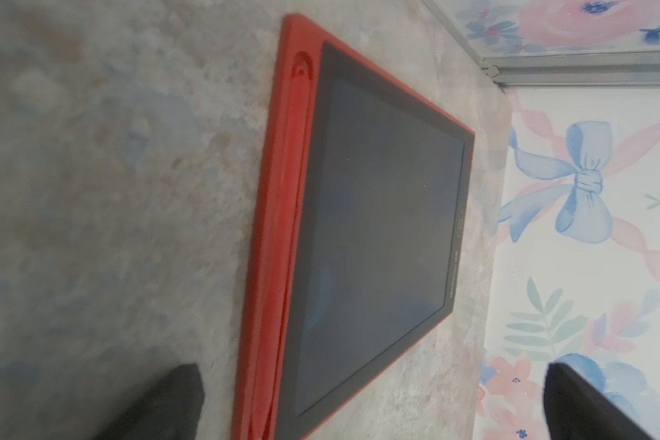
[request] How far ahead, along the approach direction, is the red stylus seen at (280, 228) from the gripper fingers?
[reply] 3.4 cm
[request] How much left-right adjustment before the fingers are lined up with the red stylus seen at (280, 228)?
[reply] Left: 3.0 cm
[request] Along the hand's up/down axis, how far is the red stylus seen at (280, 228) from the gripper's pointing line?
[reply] Up: 2.1 cm
